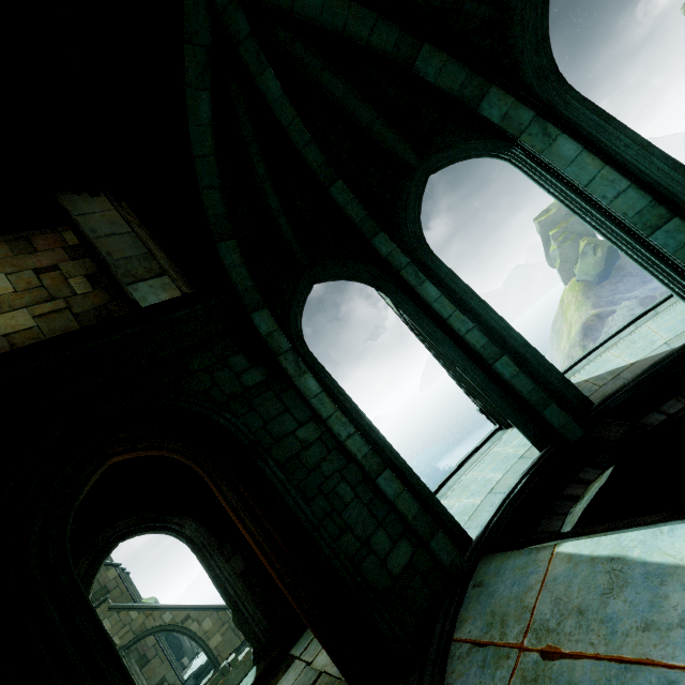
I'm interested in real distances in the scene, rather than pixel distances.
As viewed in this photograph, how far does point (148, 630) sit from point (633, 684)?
28270 millimetres

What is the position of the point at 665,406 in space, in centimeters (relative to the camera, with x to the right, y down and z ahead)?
(564, 111, 599)

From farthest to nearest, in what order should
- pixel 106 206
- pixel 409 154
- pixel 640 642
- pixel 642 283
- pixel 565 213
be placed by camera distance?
pixel 565 213
pixel 642 283
pixel 409 154
pixel 106 206
pixel 640 642

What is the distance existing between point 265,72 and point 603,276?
70.7m

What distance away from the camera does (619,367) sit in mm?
7316

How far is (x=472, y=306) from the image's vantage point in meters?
7.07

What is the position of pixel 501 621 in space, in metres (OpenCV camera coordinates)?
(1.85, 3.25, 3.99)

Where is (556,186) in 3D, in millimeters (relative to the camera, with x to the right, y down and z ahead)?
(3875, -2826, 6215)

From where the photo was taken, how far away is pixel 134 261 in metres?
5.52

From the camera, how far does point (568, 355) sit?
5156cm

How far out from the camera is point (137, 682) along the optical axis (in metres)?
19.9

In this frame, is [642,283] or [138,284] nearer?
[138,284]

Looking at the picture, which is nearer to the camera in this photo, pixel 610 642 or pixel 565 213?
pixel 610 642

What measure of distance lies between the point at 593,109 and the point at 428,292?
12.5 feet

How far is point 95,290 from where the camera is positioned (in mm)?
5543

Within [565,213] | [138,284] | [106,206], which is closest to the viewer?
[138,284]

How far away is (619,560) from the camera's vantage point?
11.5 ft

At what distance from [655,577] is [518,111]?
648 centimetres

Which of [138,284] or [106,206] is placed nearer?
[138,284]

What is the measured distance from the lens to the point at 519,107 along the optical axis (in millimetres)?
5645

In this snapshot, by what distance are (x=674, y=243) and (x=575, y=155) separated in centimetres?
202

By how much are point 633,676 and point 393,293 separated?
6166 millimetres

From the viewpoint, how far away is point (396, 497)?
5434mm
